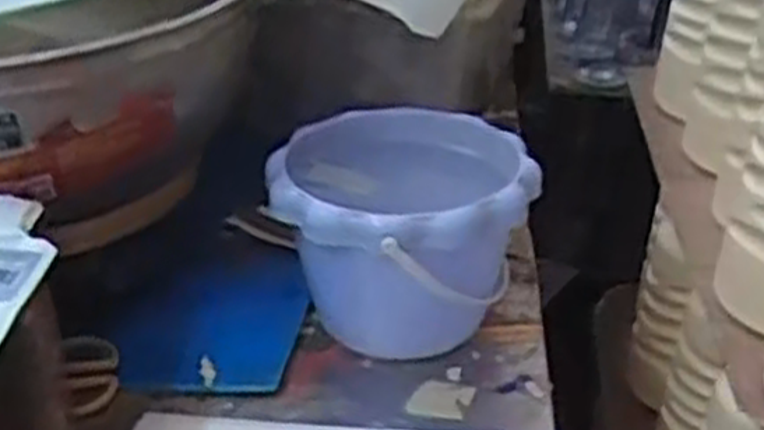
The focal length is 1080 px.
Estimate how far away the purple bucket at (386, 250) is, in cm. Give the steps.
Endpoints: (266, 189), (541, 189)
True size ~ 17.5 cm
Size in pixels = 541 - 266 = 275 px
Depth = focal length * true size / size in pixels = 1080 * 17.5 / 275 = 68.7 cm
